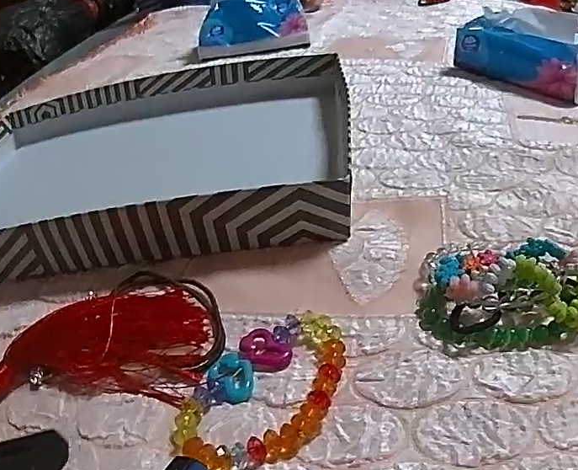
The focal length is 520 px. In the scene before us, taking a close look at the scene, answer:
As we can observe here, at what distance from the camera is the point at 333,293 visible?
0.241 meters

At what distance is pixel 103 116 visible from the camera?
45.2 cm

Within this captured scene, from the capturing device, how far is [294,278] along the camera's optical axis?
0.831ft

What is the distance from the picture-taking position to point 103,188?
0.360 meters

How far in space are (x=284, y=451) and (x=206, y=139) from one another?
27.4cm

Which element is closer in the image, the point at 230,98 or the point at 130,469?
the point at 130,469

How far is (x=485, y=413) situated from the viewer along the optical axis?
6.92 inches

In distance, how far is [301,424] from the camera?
18.4 centimetres

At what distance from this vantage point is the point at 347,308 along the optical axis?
0.760 feet

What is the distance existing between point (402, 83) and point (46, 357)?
1.245 ft

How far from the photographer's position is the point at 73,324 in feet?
0.750

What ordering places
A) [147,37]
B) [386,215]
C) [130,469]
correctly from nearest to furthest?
1. [130,469]
2. [386,215]
3. [147,37]

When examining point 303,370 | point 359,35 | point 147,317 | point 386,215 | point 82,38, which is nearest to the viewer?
point 303,370

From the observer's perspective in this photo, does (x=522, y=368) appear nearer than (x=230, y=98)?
Yes

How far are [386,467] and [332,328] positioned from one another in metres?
0.068

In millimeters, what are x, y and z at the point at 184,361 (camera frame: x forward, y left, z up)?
(216, 46, -52)

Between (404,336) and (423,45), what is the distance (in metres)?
0.461

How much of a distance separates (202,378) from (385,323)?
0.083 m

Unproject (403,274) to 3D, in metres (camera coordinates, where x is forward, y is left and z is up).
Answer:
(0.247, -0.055, -0.019)

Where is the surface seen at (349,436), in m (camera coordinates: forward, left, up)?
(0.178, -0.020, -0.073)

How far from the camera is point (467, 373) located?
0.193m

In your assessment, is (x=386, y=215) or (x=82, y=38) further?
(x=82, y=38)

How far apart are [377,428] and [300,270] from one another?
0.097 metres
